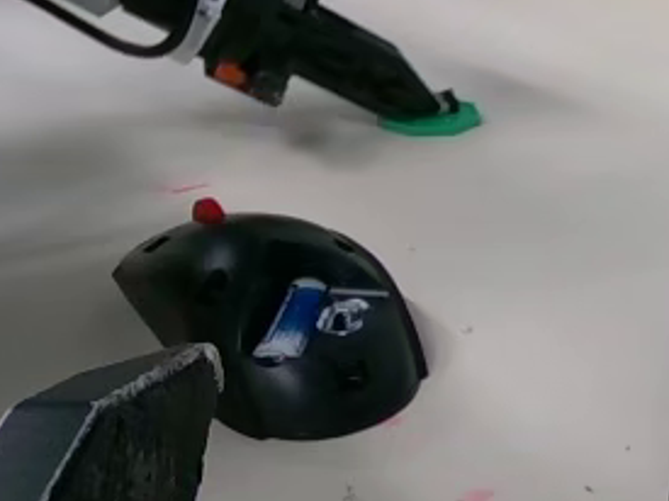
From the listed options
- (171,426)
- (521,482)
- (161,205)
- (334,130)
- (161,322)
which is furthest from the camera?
(334,130)

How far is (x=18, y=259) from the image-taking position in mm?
331

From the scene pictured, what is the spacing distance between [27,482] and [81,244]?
0.278m

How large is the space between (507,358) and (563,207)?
105mm

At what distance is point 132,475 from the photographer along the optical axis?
7.9 centimetres

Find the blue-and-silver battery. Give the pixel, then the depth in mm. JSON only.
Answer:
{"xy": [295, 317], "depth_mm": 247}

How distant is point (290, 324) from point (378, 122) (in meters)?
0.215

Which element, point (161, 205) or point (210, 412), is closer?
point (210, 412)

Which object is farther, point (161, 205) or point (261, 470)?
point (161, 205)

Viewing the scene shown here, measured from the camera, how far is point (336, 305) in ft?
0.821

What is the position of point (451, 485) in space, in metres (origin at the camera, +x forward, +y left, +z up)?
(0.216, -0.027, -0.054)

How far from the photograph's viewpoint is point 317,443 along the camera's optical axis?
232mm

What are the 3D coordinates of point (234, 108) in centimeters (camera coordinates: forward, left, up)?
(46.7, 4.6, 6.6)

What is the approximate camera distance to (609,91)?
18.75 inches

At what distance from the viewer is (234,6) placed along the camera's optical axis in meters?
0.385

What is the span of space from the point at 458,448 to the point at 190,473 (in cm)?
14.1

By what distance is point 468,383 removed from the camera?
0.252 m

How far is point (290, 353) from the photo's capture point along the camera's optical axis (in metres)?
0.236
